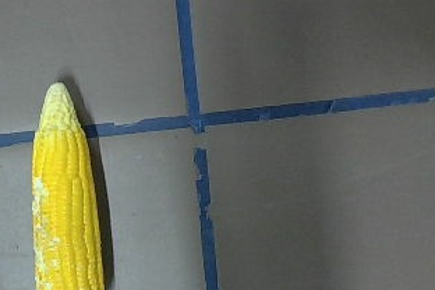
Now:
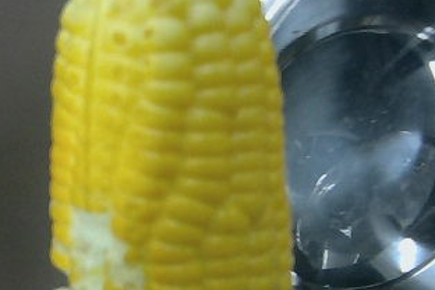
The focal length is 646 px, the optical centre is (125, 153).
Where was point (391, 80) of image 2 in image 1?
out of view
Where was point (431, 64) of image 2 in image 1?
out of view
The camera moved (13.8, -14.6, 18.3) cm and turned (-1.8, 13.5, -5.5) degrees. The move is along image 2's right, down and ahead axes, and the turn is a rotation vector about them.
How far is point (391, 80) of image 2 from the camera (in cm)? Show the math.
Same point in image 1: out of view, so can't triangulate
Depth by eye ≈ 31.3 cm
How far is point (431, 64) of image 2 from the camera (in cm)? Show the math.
Same point in image 1: out of view, so can't triangulate
Depth by eye ≈ 31.3 cm
